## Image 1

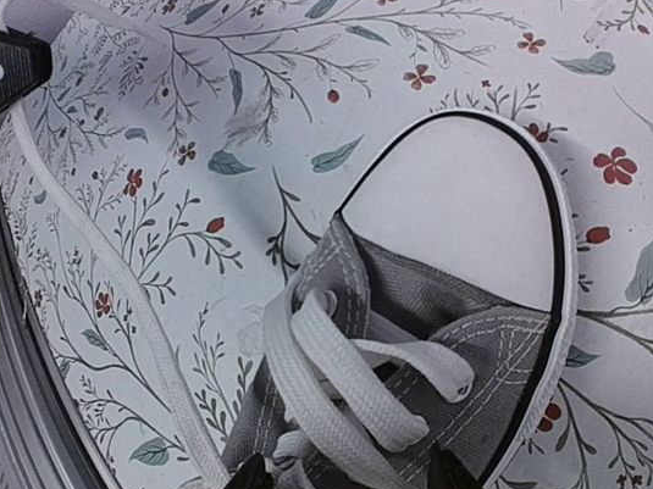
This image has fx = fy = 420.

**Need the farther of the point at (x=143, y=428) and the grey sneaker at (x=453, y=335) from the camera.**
point at (x=143, y=428)

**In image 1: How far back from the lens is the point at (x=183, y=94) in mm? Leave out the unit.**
241

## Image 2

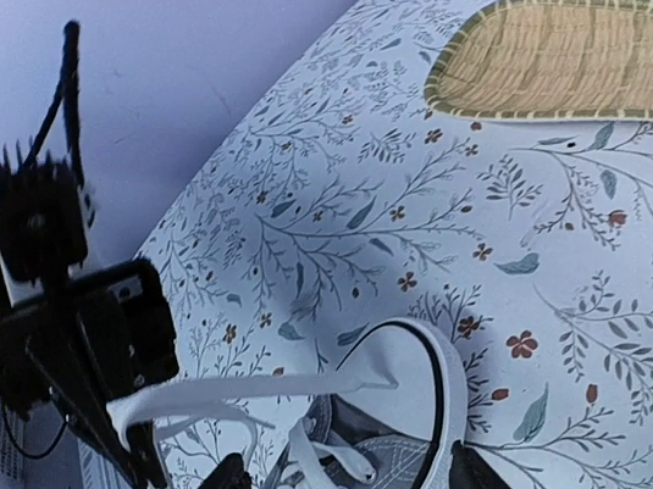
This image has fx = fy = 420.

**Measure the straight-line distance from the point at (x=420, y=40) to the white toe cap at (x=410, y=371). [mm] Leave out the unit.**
393

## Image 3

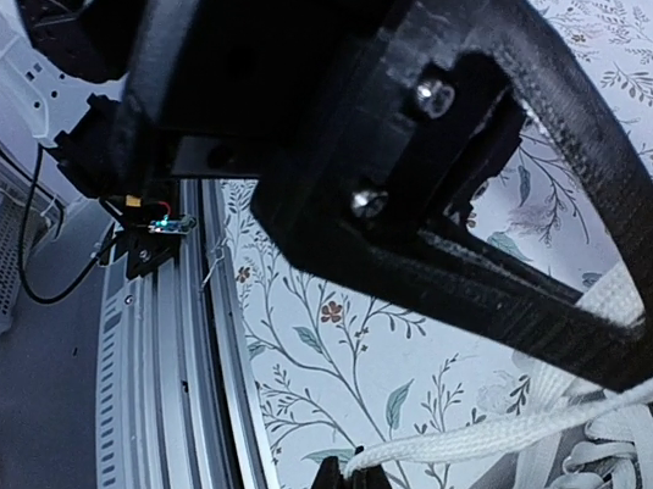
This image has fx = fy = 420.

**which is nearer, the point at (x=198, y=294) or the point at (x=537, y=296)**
point at (x=537, y=296)

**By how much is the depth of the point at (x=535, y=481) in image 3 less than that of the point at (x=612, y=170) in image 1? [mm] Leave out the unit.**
25

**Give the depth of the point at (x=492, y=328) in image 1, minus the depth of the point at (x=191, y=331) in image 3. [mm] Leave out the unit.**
-214

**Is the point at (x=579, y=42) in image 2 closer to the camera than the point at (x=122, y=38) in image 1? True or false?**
True

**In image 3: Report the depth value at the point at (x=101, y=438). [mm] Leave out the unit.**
291

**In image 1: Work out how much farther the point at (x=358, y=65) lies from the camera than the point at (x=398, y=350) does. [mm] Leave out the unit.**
98

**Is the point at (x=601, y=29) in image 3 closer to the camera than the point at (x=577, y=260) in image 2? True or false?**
False

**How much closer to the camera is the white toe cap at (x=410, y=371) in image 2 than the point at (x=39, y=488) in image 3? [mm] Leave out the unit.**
104

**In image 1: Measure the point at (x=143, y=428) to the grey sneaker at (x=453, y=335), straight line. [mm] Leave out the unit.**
174

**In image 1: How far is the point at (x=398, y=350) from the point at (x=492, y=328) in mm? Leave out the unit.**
27

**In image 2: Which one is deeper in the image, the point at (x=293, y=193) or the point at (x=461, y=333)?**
point at (x=293, y=193)

